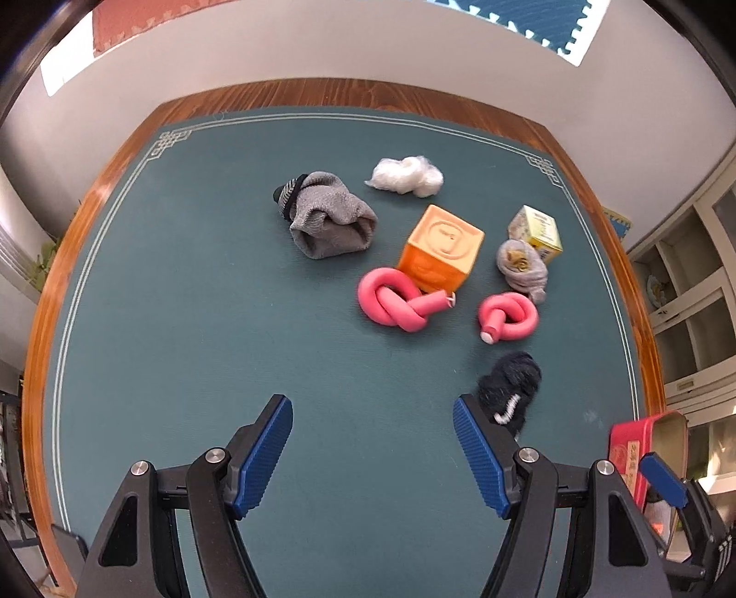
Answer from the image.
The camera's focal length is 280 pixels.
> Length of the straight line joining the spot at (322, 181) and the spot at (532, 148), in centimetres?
46.5 cm
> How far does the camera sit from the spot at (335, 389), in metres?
0.216 m
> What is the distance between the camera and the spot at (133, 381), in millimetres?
189 mm
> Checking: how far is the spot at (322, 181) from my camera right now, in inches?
9.4 in
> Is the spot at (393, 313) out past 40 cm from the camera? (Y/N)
N
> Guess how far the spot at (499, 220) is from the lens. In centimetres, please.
31.3 cm
